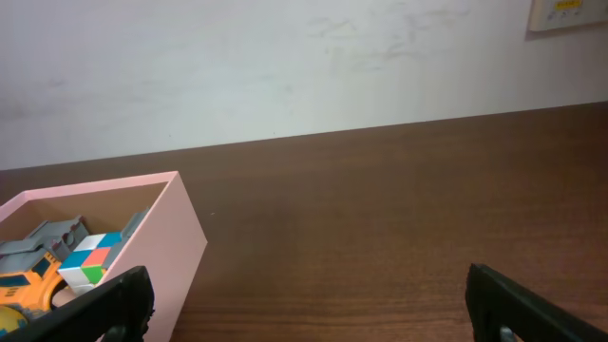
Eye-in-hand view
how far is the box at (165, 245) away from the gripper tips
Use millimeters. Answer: The box at (165, 245) is located 229mm from the end effector's fingertips.
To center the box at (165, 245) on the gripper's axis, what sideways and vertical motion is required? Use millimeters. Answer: In the gripper frame, pointing the fingers straight at the box at (165, 245) calls for a shift of 126mm to the left and 110mm down.
